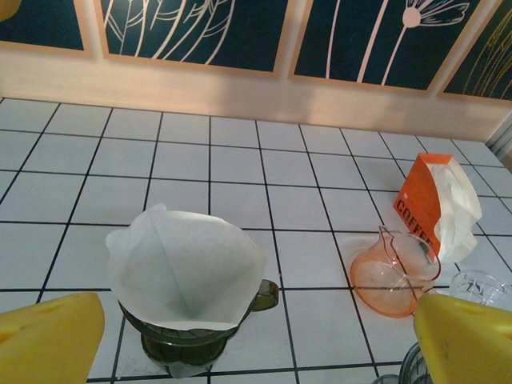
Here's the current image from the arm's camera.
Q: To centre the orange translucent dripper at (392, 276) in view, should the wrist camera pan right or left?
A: right
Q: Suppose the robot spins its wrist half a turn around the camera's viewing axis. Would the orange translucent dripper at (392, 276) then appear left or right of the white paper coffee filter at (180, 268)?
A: left
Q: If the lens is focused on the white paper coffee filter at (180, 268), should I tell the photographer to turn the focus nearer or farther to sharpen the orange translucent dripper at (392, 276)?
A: farther
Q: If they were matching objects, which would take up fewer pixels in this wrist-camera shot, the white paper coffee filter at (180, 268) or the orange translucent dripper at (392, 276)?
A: the orange translucent dripper
